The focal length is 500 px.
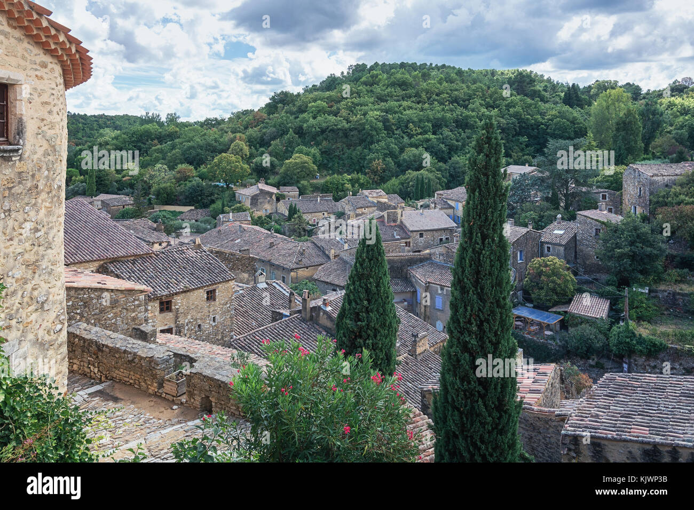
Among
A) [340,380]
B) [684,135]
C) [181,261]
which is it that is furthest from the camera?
[684,135]

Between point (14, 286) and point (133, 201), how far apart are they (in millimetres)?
62941

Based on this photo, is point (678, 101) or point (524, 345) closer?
point (524, 345)

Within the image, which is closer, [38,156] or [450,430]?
[38,156]

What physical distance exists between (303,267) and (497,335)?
28.9 metres

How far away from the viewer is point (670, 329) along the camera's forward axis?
25156mm

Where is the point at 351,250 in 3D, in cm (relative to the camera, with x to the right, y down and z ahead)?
(30, -30, 3656)

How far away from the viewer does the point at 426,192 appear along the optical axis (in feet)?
207

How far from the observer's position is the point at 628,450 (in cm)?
909

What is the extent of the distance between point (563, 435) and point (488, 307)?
9.99 feet

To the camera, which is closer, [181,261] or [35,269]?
[35,269]

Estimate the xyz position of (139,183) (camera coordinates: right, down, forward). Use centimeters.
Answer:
(-2606, -895, 6225)

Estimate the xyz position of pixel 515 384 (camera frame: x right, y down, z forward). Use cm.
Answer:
(298, 229, 877)

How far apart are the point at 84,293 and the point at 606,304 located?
2698cm

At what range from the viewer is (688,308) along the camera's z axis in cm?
2702

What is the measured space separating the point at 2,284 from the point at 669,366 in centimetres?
2691

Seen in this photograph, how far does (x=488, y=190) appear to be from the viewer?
9203mm

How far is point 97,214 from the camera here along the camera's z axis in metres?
16.7

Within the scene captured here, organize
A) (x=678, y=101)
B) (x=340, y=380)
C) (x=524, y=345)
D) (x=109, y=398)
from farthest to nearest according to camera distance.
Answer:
1. (x=678, y=101)
2. (x=524, y=345)
3. (x=109, y=398)
4. (x=340, y=380)

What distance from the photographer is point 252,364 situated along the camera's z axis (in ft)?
17.7

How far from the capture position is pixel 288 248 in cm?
3950

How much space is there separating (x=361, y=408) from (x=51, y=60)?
567cm
